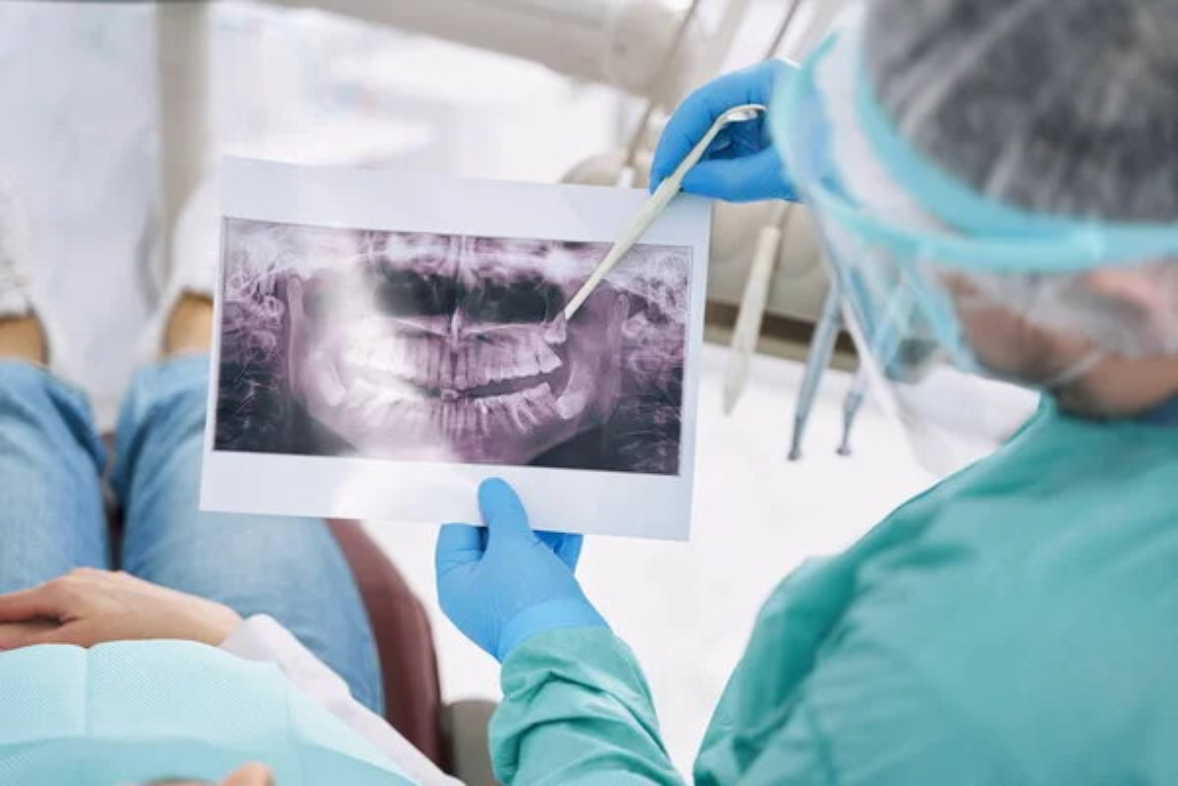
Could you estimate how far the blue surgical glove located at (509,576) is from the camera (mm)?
It's roughly 1046mm from the lens.
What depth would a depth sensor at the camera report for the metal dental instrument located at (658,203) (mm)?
It's 1076mm away.
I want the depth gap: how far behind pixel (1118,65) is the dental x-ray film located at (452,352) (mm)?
Estimated 358mm.
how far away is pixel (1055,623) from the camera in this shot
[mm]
Estimated at 793mm.
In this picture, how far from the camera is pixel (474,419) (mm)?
The camera is 1107mm from pixel (474,419).
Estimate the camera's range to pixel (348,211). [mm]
That's 1091mm.
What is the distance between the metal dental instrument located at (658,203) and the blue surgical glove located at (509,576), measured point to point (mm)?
It comes to 242mm.
